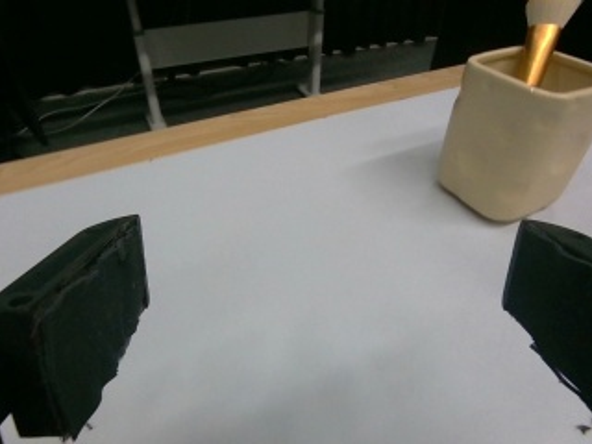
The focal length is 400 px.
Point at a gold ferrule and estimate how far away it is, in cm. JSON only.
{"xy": [542, 34], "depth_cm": 29.9}
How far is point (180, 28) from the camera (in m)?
1.587
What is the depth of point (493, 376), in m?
0.225
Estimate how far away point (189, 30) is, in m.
1.606
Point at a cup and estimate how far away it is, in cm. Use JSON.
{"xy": [520, 130], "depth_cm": 27.1}
